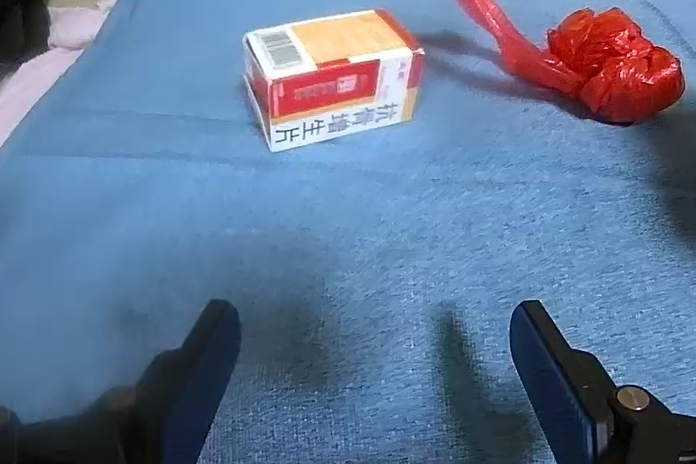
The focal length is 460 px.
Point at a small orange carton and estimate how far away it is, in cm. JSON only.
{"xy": [321, 79], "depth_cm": 20.3}
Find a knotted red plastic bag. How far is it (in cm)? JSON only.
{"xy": [597, 59], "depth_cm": 20.6}
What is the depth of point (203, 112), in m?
0.257
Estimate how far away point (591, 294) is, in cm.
15.6
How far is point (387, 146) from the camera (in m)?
0.230
